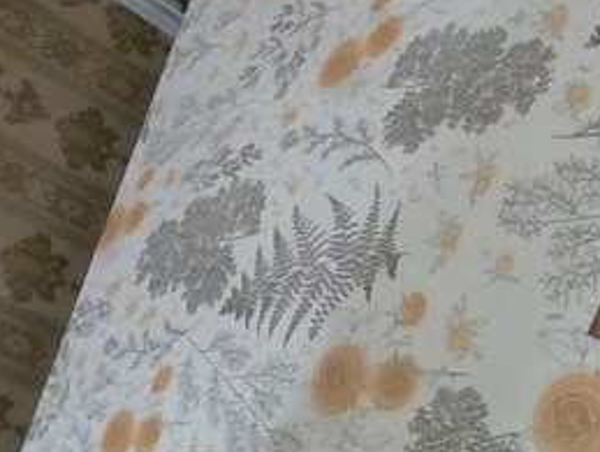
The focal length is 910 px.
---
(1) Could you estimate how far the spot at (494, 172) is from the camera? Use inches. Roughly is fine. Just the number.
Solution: 19
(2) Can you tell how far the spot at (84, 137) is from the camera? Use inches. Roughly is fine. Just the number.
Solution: 35
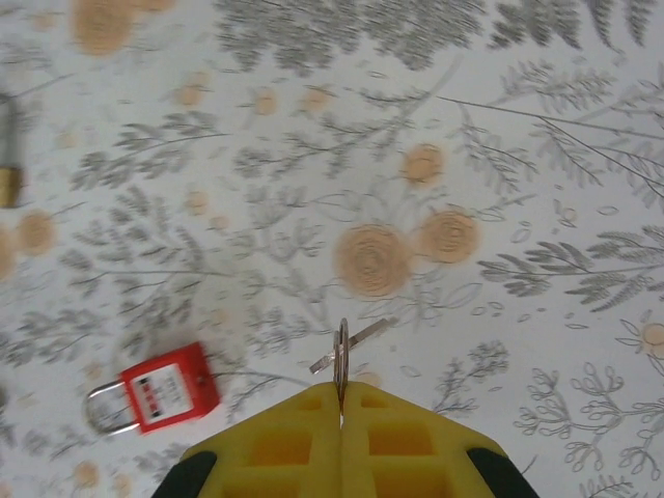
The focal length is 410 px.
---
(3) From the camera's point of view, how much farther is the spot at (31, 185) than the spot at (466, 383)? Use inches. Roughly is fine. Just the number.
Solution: 2
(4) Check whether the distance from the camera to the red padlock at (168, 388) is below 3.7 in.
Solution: No.
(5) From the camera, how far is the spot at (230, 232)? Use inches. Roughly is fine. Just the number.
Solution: 9
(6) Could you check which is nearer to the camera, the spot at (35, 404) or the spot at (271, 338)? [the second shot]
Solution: spot at (271, 338)
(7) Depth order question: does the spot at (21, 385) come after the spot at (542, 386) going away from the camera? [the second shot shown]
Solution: Yes.
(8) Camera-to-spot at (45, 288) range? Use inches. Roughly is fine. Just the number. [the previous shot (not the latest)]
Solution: 34
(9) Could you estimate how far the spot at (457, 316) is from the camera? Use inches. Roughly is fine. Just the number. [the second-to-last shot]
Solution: 18
